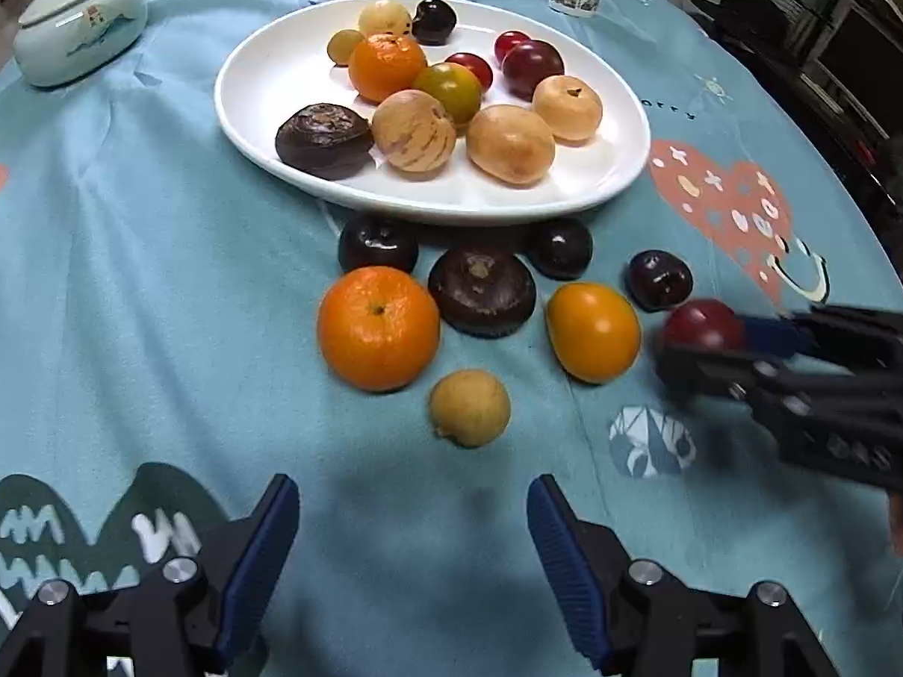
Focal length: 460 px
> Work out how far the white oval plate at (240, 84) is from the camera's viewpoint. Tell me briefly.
Its depth is about 8.6 inches.
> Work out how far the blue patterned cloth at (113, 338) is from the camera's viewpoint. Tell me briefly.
Its depth is about 6.7 inches.
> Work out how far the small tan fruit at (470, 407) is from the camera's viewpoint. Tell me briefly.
Its depth is about 6.1 inches.
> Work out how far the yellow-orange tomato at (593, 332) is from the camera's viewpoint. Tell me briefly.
Its depth is about 6.5 inches.
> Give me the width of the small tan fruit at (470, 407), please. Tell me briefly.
I'd put it at 1.1 inches.
